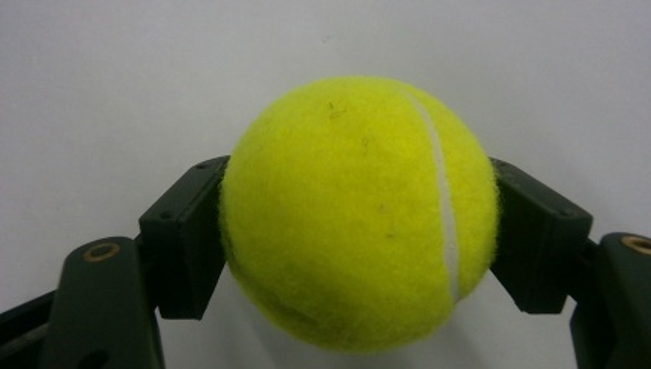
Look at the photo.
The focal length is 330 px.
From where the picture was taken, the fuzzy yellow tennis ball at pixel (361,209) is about 6 cm away.
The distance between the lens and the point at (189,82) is 14 cm.
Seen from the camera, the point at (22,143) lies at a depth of 13 cm.
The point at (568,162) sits 14 cm from the camera.
